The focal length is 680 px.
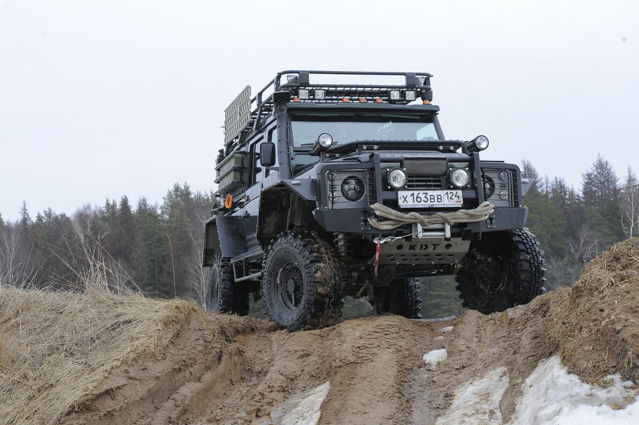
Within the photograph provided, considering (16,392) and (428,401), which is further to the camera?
(16,392)

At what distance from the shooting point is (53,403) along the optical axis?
4.90m

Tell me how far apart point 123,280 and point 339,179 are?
143 inches

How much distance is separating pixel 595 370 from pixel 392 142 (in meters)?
3.44

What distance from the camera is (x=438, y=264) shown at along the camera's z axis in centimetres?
683

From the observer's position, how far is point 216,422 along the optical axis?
15.9ft

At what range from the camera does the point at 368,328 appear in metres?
5.66

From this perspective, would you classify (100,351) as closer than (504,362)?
No

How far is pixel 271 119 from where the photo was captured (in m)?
7.95

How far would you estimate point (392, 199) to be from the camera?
598 cm

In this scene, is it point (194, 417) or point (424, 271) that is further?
point (424, 271)

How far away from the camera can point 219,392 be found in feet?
18.0

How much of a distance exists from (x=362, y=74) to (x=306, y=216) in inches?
86.7

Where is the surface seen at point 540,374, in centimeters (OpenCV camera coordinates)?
(129, 95, 397)

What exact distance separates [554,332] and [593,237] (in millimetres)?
28475

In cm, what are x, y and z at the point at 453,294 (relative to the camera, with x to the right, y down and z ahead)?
(606, 370, 3080)

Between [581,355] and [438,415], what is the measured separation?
36.9 inches

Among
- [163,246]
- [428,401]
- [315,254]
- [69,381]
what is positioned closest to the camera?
[428,401]

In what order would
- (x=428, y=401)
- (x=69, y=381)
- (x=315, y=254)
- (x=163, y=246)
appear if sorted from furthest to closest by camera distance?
(x=163, y=246) > (x=315, y=254) > (x=69, y=381) > (x=428, y=401)

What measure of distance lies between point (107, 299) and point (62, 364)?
122cm

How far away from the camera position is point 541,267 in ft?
21.5

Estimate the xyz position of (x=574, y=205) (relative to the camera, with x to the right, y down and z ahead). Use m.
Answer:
(15.11, -0.42, 40.34)

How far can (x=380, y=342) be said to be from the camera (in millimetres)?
5312
